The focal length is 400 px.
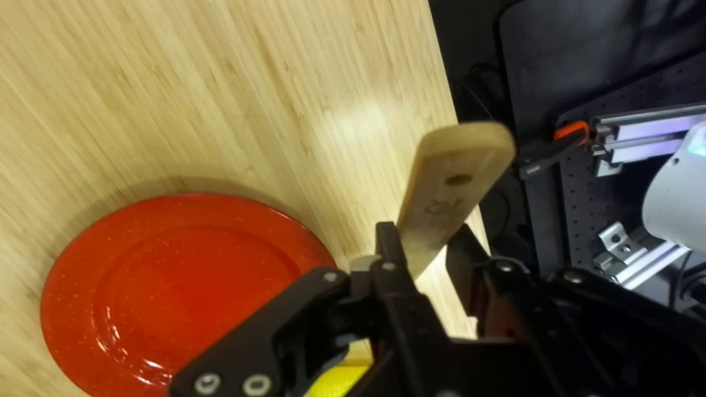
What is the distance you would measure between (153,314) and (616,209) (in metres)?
0.60

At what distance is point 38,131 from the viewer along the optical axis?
11.59 inches

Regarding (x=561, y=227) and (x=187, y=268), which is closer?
(x=187, y=268)

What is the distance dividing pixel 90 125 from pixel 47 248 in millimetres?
115

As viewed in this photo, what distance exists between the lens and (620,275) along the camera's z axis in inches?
22.47

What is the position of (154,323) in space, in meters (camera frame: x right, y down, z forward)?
(-0.187, 0.116, 0.383)

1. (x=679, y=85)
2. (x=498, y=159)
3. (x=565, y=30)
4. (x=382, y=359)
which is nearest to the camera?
(x=382, y=359)

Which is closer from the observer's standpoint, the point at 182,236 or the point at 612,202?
the point at 182,236

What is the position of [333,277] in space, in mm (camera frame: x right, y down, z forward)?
(-6, 23, 120)

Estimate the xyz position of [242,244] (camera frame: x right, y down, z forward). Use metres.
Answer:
(-0.100, 0.040, 0.367)

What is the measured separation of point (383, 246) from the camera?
14.4 centimetres

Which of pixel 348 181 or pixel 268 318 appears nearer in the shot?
pixel 268 318

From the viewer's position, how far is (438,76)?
13.47 inches

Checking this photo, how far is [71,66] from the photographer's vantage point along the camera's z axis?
0.28 metres

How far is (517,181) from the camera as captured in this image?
558 mm

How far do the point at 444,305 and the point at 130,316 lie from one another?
0.32 metres

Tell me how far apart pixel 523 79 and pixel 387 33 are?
223 millimetres

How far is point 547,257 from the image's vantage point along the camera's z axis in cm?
61.0

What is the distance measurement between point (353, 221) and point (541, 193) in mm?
299

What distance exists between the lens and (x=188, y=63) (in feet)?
0.97

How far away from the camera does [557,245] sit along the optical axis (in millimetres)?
600

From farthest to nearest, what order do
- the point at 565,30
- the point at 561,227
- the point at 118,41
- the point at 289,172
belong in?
1. the point at 561,227
2. the point at 565,30
3. the point at 289,172
4. the point at 118,41

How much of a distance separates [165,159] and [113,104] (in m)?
0.05
